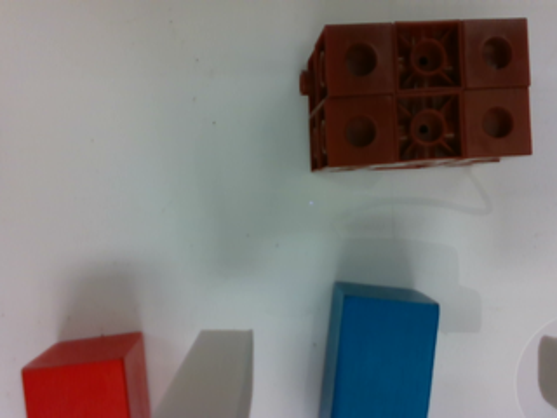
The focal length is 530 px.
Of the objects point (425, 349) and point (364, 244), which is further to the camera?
point (364, 244)

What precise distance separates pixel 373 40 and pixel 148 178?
8.5 centimetres

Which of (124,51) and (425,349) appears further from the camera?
(124,51)

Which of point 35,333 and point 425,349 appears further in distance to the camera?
point 35,333

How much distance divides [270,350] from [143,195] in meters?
0.068

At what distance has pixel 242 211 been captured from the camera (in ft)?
0.594

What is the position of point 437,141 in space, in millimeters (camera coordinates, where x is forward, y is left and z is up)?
(147, -43, 18)

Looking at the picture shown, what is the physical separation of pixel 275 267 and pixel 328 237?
21 millimetres

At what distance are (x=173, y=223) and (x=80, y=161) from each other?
3.6cm

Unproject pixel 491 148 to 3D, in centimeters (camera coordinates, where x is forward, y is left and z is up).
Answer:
(14.7, -5.8, 1.6)

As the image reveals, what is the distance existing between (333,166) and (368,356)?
0.057 meters

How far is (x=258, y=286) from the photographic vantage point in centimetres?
18.2

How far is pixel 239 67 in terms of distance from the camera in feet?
0.590

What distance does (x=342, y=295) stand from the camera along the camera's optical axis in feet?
0.528

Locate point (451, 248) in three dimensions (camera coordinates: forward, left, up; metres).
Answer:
(0.186, -0.059, -0.014)

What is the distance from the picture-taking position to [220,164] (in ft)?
0.591

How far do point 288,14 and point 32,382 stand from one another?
13.8 centimetres

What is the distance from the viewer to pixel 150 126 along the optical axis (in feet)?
0.586

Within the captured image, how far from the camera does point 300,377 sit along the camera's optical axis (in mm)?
184

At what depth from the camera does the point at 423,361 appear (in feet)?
0.513

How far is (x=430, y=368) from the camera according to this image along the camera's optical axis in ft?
0.514
